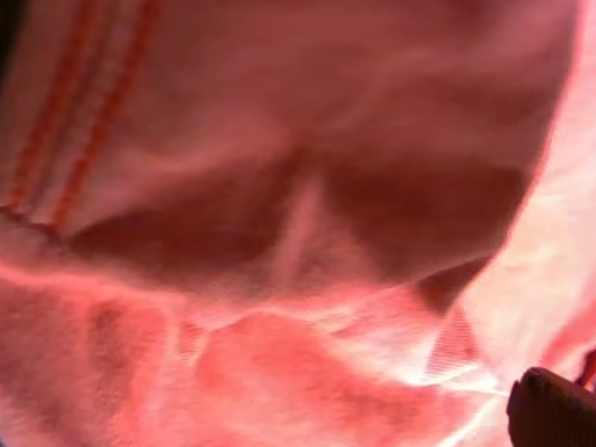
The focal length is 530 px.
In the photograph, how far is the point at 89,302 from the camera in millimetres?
83

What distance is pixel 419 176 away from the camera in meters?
0.091

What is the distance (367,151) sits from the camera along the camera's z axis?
8.7 centimetres

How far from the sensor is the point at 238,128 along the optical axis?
78 mm

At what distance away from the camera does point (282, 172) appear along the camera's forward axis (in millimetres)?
83

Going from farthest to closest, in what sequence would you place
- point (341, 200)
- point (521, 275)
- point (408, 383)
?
point (521, 275) → point (408, 383) → point (341, 200)

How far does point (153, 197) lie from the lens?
3.06 inches

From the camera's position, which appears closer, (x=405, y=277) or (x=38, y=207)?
(x=38, y=207)

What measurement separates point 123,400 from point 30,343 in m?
0.020

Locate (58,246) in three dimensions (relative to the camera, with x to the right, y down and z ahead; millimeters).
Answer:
(-35, 3, 75)

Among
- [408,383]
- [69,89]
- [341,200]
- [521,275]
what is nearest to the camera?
[69,89]

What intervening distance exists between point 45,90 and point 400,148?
54 millimetres

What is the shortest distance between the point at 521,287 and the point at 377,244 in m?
0.094

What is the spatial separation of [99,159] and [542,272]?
0.475ft

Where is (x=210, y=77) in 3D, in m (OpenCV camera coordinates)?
(-0.012, -0.020, 0.073)

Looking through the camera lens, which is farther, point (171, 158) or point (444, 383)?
point (444, 383)

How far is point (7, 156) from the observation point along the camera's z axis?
6.9cm

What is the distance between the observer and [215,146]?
0.255ft

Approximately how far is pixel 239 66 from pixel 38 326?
5.0 cm

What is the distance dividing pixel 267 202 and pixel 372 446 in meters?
0.075

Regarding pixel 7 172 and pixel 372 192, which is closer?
pixel 7 172

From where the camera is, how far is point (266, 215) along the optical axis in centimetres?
8.4

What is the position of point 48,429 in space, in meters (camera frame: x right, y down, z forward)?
(-0.041, 0.034, 0.085)
